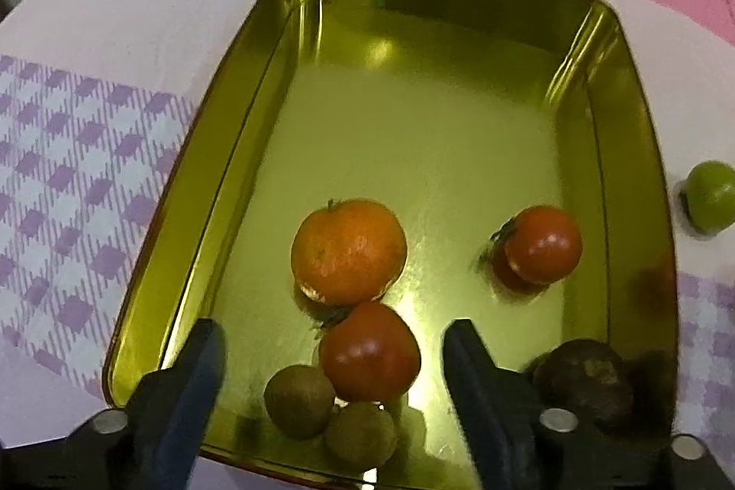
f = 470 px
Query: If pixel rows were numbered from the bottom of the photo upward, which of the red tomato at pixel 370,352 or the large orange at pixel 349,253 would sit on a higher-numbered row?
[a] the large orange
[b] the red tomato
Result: a
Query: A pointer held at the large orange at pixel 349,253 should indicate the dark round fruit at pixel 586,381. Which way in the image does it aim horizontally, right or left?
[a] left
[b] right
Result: b
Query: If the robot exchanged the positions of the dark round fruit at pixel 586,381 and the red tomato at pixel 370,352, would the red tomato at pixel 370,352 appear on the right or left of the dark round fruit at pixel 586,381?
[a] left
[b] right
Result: b
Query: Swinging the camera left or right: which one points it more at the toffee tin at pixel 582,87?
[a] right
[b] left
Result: a
